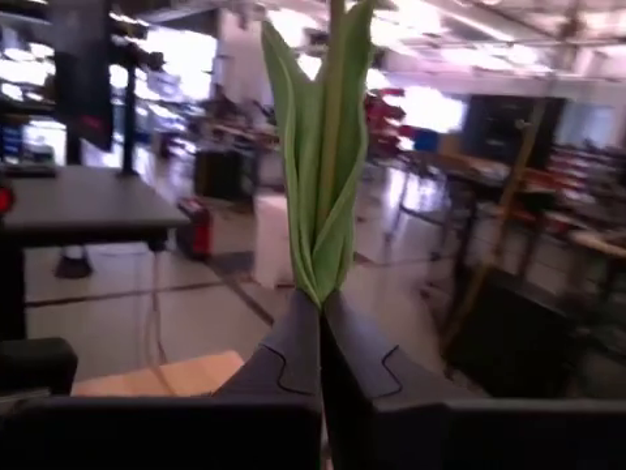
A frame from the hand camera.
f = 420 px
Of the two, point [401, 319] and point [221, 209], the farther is point [221, 209].
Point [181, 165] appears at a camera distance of 4.81 m.
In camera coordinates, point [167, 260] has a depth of 2.96 m.
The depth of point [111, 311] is 2.25 m.
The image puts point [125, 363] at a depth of 1.87 m.
